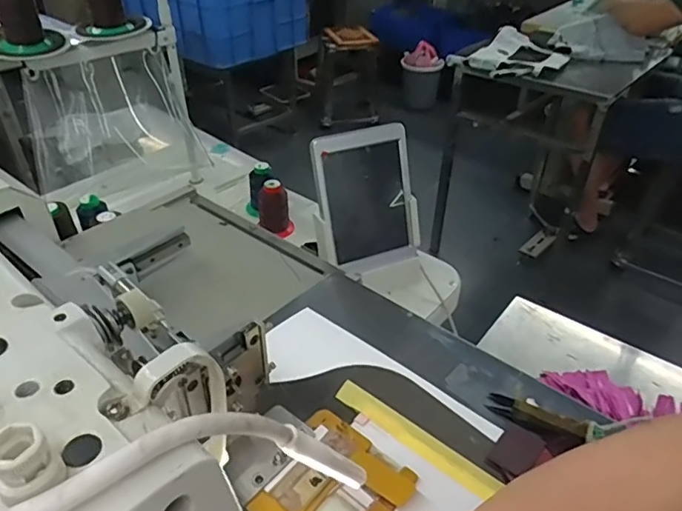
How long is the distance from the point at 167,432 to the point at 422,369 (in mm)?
403

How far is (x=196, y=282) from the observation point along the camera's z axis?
65.2cm

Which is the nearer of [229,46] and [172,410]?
[172,410]

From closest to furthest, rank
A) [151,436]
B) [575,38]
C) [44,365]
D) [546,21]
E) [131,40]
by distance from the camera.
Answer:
[151,436]
[44,365]
[131,40]
[575,38]
[546,21]

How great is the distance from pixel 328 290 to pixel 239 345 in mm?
210

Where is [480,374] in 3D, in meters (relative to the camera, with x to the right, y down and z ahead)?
(0.144, 0.123, 0.555)

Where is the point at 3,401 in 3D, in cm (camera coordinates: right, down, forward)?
(-12.8, 5.5, 20.4)

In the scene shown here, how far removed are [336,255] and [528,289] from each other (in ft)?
5.12

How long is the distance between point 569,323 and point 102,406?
94.6 centimetres

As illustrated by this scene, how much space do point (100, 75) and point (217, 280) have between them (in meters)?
0.43

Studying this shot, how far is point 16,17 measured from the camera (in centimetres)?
76.8

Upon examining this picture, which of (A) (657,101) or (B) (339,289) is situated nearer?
(B) (339,289)

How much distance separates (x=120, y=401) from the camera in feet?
0.69

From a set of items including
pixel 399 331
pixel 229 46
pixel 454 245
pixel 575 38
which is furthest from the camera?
pixel 229 46

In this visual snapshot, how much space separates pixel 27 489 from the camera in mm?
167

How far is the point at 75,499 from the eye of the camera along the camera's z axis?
0.17 metres

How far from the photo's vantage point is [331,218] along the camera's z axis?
2.518 ft

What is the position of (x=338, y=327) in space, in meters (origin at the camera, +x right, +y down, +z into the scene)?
(-0.003, 0.081, 0.604)

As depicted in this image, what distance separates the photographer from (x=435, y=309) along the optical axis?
2.658 ft

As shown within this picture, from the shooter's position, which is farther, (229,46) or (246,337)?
(229,46)

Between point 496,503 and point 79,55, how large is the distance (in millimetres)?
840

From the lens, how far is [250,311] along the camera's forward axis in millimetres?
654

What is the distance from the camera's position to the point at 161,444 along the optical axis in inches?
7.32
